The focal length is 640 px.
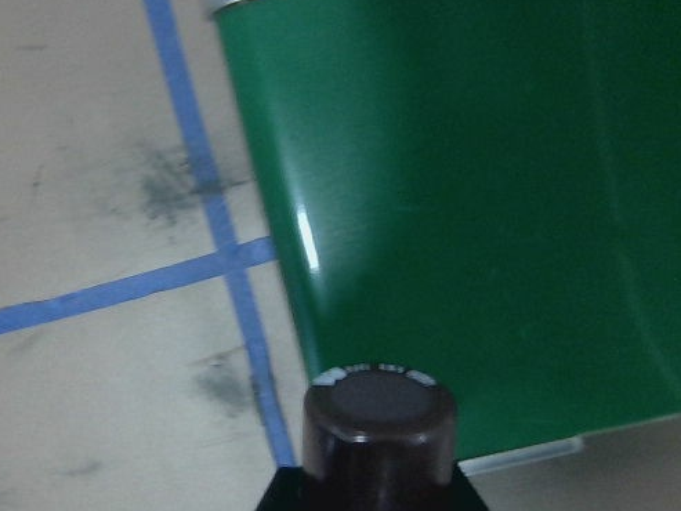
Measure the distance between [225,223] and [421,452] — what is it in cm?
16.5

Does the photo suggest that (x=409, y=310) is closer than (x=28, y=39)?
Yes

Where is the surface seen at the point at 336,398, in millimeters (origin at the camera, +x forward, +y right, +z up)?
(126, -1, -28)

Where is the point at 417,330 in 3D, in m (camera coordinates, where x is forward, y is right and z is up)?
(0.198, 0.024, -0.023)

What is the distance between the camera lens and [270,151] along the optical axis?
0.19 metres

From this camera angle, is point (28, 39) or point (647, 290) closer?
point (647, 290)

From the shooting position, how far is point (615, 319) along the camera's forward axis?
0.20 metres

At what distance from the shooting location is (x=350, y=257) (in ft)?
0.64

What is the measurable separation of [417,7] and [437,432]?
0.12 m

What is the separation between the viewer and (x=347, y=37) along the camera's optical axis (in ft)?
0.60

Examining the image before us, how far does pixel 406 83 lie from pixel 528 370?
9.4 cm

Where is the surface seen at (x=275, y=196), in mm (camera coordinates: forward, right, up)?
(193, -20, 18)

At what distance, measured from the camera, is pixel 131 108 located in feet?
0.84

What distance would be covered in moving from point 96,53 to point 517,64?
164mm

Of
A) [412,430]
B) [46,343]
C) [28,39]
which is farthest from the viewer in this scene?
[46,343]

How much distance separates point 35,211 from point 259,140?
0.13 m

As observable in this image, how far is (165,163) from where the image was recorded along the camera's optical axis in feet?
0.85

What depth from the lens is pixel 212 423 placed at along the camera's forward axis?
27.8 centimetres

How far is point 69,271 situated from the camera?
268 mm

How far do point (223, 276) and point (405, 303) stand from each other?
0.10 metres

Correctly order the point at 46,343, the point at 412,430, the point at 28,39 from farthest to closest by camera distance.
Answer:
the point at 46,343, the point at 28,39, the point at 412,430

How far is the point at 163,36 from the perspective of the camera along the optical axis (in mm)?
251

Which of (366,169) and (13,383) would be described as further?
(13,383)
